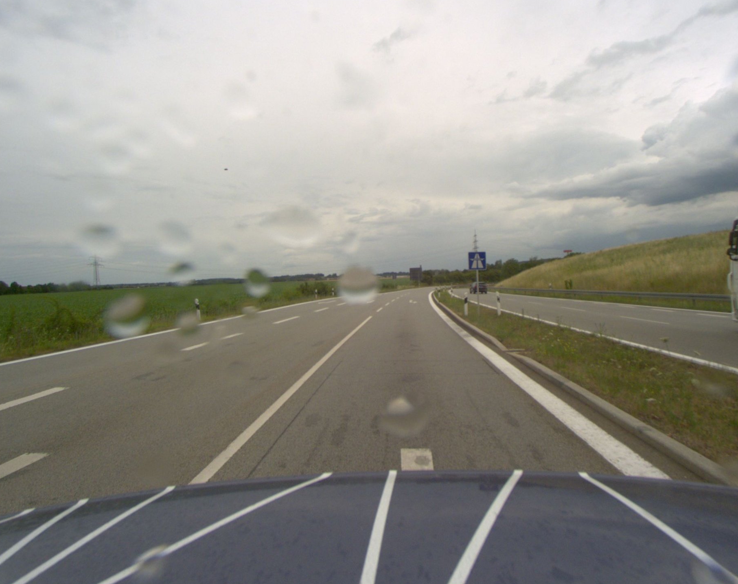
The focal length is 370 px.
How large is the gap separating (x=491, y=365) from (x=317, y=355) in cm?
386

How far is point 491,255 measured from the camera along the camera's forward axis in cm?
1647

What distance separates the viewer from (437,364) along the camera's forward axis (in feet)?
24.4

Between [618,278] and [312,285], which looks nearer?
[618,278]

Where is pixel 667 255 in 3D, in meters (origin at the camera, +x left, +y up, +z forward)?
(-31.30, 3.77, 36.44)

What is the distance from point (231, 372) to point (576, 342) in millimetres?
7761

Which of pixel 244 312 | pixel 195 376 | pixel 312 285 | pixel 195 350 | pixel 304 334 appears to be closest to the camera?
pixel 195 376

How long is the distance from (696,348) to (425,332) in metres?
6.98

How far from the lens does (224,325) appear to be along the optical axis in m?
16.4

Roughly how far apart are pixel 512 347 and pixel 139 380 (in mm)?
7701

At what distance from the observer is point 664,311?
56.5 ft

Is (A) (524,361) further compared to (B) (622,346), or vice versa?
(B) (622,346)

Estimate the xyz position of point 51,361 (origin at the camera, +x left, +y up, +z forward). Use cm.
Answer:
(765, -168, 962)

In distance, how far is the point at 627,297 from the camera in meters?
27.0

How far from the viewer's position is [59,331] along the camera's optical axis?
43.1 feet

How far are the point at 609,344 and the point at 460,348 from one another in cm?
324

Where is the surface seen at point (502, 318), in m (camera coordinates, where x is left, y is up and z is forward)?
(-5.64, -1.07, 15.09)

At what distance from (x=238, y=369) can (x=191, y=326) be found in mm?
10108

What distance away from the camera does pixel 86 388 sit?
21.3 feet

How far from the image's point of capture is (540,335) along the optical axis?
10349mm

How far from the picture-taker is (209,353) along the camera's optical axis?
928 cm

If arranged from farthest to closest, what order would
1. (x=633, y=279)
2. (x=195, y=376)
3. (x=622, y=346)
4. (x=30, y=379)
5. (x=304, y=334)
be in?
(x=633, y=279) → (x=304, y=334) → (x=622, y=346) → (x=30, y=379) → (x=195, y=376)

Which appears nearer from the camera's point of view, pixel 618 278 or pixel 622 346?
pixel 622 346
